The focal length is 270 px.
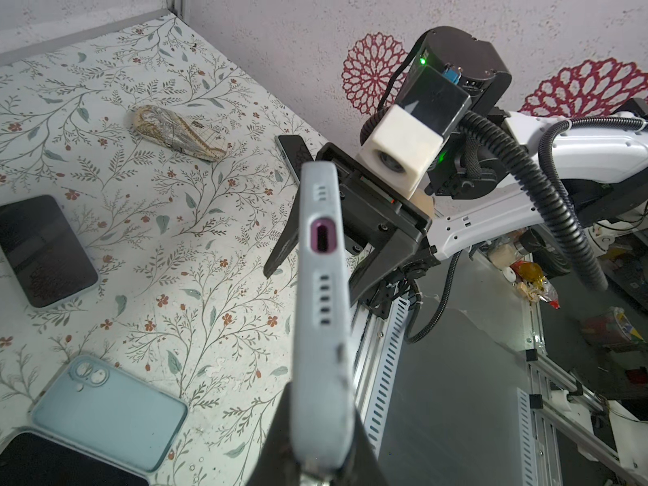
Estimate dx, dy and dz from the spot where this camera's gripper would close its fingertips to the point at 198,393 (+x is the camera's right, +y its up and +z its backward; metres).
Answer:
(-0.165, -0.138, -0.266)

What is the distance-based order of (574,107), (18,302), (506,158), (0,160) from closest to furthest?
(506,158) → (18,302) → (0,160) → (574,107)

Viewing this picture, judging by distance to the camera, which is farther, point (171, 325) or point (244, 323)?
point (244, 323)

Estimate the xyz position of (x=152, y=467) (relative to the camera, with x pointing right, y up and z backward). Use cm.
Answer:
(-19.8, -24.2, -31.2)

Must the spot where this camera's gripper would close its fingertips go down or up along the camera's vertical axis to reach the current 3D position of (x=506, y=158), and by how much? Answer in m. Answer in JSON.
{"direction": "up", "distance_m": 0.089}

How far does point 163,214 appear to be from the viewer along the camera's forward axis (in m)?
0.439

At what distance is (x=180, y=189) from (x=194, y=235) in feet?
0.281

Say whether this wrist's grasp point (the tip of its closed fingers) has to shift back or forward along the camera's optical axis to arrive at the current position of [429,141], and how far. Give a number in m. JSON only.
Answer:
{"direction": "forward", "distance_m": 0.037}

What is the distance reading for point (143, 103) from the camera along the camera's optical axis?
1.672 feet

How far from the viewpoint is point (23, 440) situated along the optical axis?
0.900 feet

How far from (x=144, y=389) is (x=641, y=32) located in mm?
911

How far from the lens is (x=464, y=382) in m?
0.578

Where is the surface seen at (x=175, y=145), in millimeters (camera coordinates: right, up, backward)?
(-269, 165, -488)

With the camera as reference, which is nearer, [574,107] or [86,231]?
[86,231]

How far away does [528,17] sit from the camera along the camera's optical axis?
0.496 metres

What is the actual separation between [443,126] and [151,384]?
0.413 m

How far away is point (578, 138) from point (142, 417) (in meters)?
0.568

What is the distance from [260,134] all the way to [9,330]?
492 millimetres

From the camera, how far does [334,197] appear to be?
3.66 inches

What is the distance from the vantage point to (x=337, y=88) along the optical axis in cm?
70.8

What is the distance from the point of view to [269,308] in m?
0.452

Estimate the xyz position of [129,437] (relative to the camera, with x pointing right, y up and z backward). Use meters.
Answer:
(-0.225, -0.211, -0.314)

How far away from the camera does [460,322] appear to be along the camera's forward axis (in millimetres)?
648

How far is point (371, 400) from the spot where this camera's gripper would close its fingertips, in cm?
42.9

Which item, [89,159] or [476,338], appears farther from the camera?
[476,338]

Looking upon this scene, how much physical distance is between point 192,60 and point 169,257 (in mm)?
460

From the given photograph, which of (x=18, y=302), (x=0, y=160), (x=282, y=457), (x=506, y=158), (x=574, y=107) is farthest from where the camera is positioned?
(x=574, y=107)
